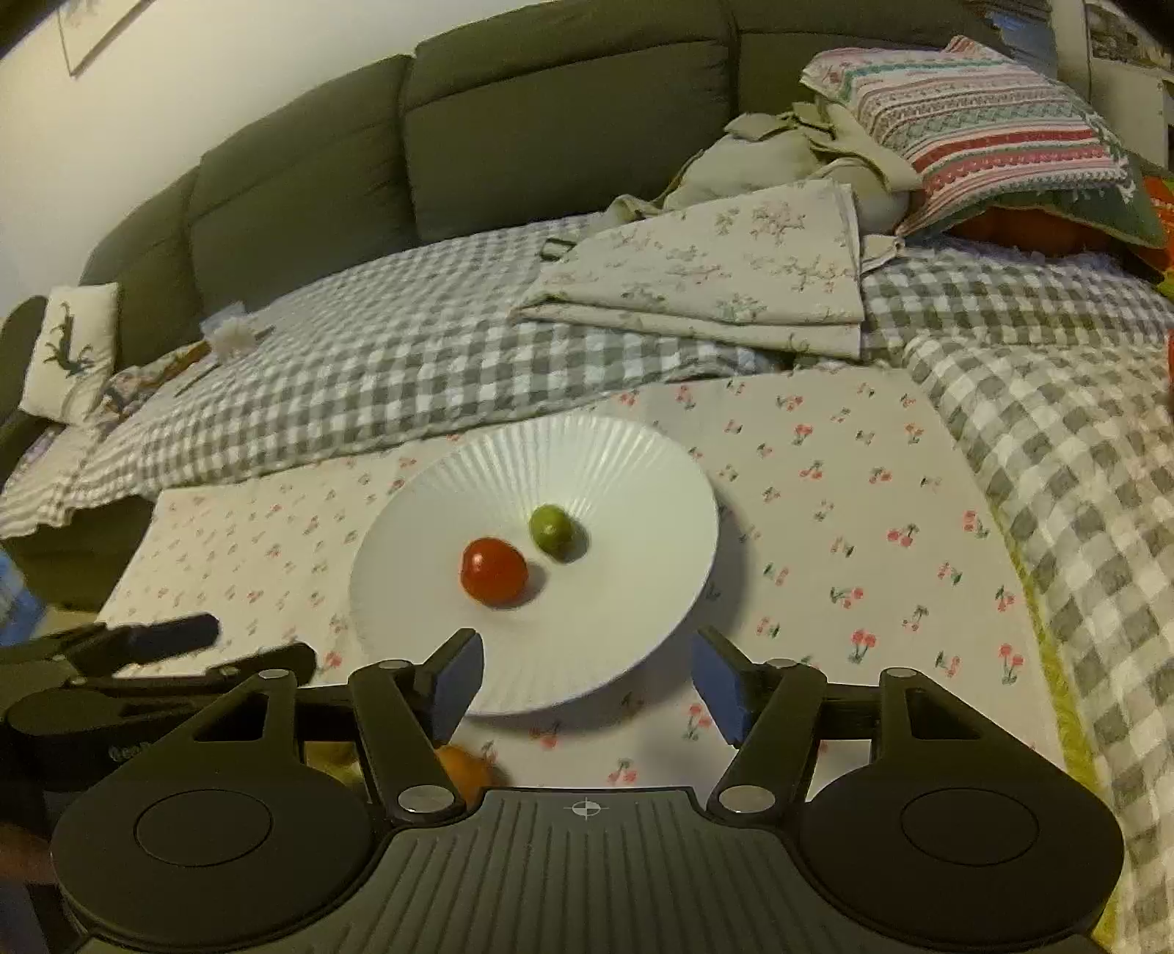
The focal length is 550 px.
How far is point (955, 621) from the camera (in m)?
0.22
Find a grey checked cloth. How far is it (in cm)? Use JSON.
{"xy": [1017, 428], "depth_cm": 24.5}
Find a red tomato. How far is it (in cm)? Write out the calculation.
Location: (495, 571)
Endpoints: (462, 561), (525, 582)
Apparent span = √((525 - 462)² + (582 - 561)²) = 66 px
Actual span ≈ 3.8 cm
Distance = focal length · actual span / apparent span = 550 · 3.8 / 66 = 31.7 cm
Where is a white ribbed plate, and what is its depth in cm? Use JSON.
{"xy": [601, 610], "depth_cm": 28.4}
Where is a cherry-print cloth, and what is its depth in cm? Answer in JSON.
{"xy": [862, 555], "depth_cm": 26.6}
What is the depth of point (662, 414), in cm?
38.6
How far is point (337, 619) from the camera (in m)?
0.34
